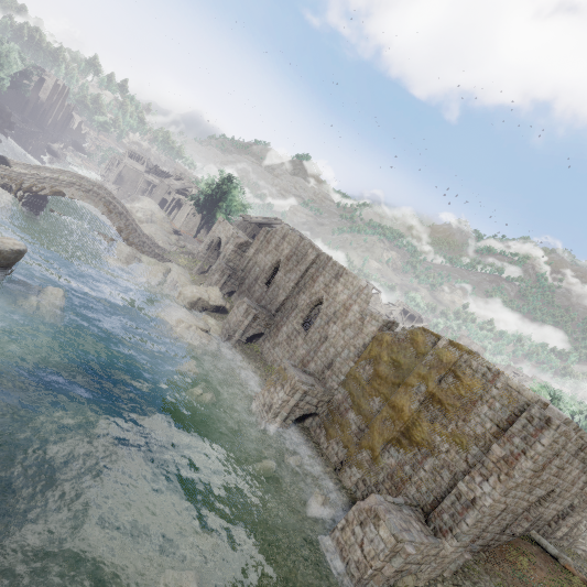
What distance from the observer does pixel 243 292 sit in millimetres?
36195

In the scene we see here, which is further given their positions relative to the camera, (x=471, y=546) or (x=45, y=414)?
(x=471, y=546)

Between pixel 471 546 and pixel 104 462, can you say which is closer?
pixel 104 462

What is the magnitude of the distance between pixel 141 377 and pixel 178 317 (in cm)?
821

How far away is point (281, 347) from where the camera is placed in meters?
27.9

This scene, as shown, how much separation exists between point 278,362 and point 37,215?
26.5 m

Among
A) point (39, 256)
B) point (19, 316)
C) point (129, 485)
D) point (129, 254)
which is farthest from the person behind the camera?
point (129, 254)

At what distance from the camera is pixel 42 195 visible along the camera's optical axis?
32.2 metres

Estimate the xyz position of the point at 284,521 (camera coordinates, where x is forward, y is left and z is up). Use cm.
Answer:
(1498, 42, -984)

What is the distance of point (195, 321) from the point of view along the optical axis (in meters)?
28.2

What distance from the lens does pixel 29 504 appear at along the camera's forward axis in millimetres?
10013

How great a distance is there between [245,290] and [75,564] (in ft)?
92.3

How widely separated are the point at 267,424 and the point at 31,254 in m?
21.2

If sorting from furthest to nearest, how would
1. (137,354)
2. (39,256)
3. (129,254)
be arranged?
(129,254), (39,256), (137,354)

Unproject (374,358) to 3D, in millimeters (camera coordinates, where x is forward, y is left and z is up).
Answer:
(21079, -4739, -3868)

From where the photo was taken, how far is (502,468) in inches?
569

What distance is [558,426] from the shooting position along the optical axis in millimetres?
13907

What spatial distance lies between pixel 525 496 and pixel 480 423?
3.93m

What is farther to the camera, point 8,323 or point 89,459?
point 8,323

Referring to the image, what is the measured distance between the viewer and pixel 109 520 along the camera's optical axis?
11018 mm

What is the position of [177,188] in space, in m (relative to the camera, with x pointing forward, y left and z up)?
(76.89, 25.77, 23.02)

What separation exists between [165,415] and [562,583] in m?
20.0

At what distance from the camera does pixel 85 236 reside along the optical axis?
116 ft
